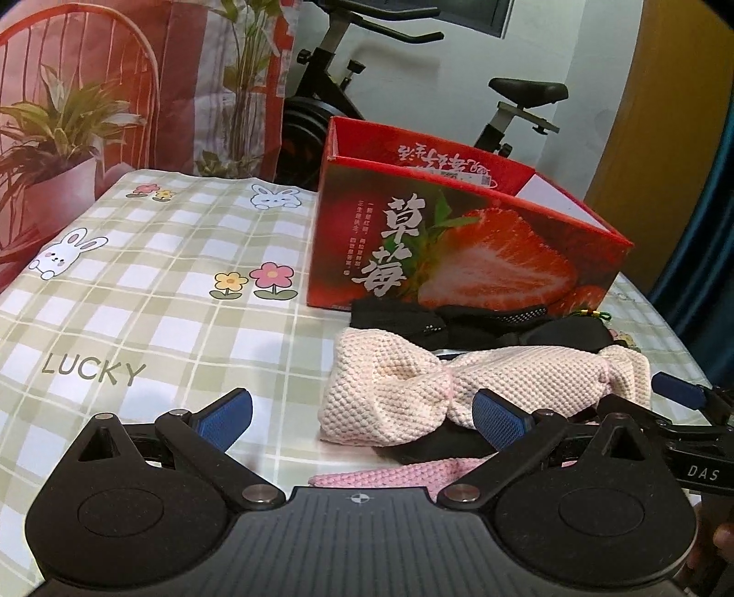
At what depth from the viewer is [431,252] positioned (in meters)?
0.259

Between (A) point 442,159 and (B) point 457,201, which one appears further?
(A) point 442,159

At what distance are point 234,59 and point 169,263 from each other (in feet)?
1.978

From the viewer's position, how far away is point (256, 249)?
34.2cm

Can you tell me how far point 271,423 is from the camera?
0.198m

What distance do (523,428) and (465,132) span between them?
132.2 centimetres

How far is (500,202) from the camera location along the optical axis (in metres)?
0.233

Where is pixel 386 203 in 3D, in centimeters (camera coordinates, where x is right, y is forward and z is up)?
(1.7, 23.3, 7.5)

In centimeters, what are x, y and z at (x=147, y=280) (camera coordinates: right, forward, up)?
(-19.7, 27.0, 2.8)

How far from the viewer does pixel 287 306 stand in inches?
11.18

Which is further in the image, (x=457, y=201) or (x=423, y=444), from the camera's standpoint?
(x=457, y=201)

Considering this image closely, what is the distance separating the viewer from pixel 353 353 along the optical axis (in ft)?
0.632

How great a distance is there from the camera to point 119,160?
42.4cm

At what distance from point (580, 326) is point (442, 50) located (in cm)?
122.3

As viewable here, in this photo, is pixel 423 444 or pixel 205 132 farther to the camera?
pixel 205 132

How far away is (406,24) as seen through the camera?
3.094ft

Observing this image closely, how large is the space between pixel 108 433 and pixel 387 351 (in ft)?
0.522

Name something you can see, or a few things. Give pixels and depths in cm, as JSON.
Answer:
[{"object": "checked tablecloth", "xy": [152, 285], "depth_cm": 26.6}]
